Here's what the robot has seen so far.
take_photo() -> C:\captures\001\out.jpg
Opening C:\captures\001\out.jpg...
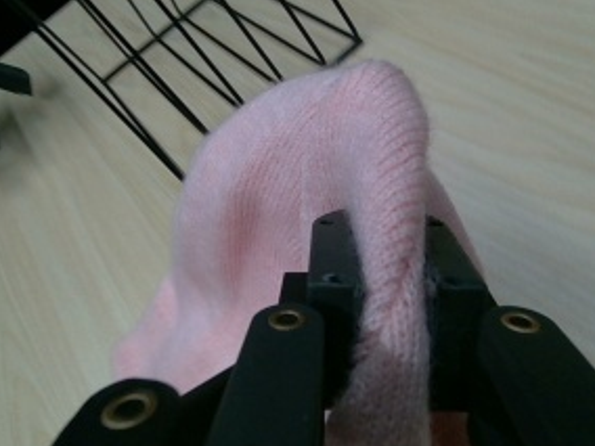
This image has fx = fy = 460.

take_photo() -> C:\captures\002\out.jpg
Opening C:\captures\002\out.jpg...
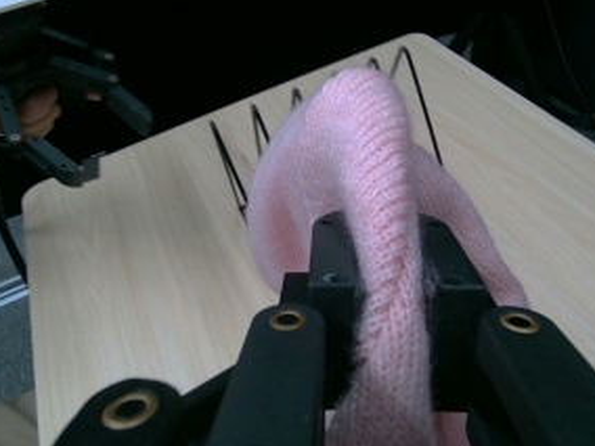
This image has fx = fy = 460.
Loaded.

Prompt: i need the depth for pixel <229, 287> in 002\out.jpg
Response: 17.4 inches.

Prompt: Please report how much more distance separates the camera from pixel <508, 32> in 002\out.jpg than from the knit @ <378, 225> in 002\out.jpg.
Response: 52.9 inches.

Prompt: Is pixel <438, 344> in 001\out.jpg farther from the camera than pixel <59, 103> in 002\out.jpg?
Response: No.

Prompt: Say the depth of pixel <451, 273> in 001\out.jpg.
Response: 3.0 inches.

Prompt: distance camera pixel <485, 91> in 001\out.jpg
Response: 10.4 inches.

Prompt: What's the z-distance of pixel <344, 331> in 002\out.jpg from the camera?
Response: 3.1 inches.

